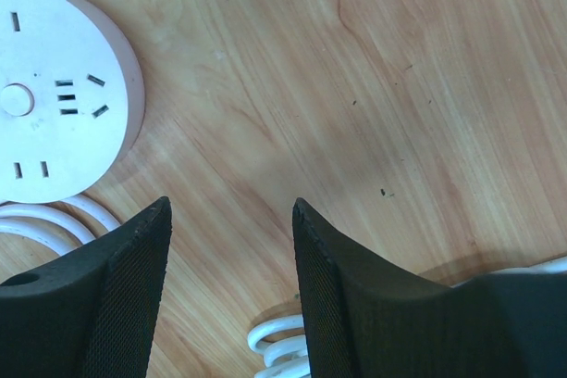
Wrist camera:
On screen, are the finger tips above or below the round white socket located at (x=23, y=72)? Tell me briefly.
The finger tips appear below the round white socket located at (x=23, y=72) in the image.

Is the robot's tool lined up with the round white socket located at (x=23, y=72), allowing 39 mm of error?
nope

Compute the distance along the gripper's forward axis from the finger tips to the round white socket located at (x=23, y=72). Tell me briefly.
Estimated 57 mm.

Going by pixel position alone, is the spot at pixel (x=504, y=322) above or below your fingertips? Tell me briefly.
The spot at pixel (x=504, y=322) appears below the fingertips in the photo.

